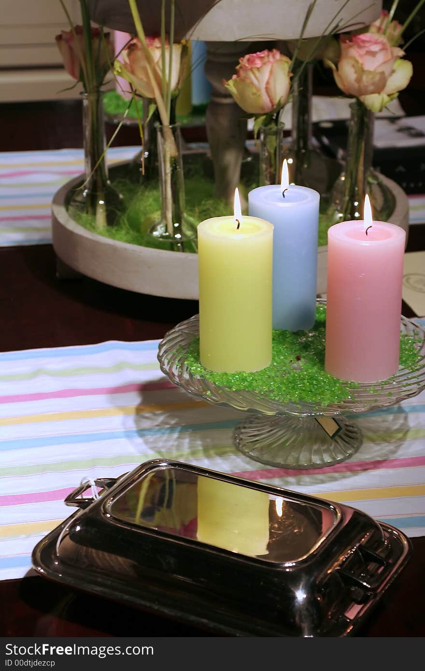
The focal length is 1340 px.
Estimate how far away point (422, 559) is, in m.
1.12
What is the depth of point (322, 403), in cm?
116.2
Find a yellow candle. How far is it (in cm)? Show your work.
Pixel: (235, 292)
Endpoints: (233, 371), (235, 216)
Span in pixels = sqrt((235 - 233)^2 + (371 - 216)^2) = 155 px
Physical span: about 13.9 cm
Depth = focal length * physical span / span in pixels = 1340 * 13.9 / 155 = 120.2 cm
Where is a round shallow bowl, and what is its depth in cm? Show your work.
Pixel: (151, 259)
Endpoints: (60, 256), (406, 230)
Span in pixels = sqrt((406 - 60)^2 + (256 - 230)^2) = 347 px
Physical span: about 39.8 cm
Depth = focal length * physical span / span in pixels = 1340 * 39.8 / 347 = 153.7 cm
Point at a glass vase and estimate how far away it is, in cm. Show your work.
Pixel: (304, 144)
Endpoints: (300, 64), (321, 208)
Span in pixels = sqrt((321 - 300)^2 + (208 - 64)^2) = 146 px
Physical span: about 19.6 cm
Depth = focal length * physical span / span in pixels = 1340 * 19.6 / 146 = 179.9 cm
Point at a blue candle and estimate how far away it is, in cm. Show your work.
Pixel: (290, 249)
Endpoints: (284, 161), (299, 329)
Span in pixels = sqrt((299 - 284)^2 + (329 - 161)^2) = 169 px
Physical span: about 15.9 cm
Depth = focal length * physical span / span in pixels = 1340 * 15.9 / 169 = 126.1 cm
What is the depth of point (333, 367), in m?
1.21
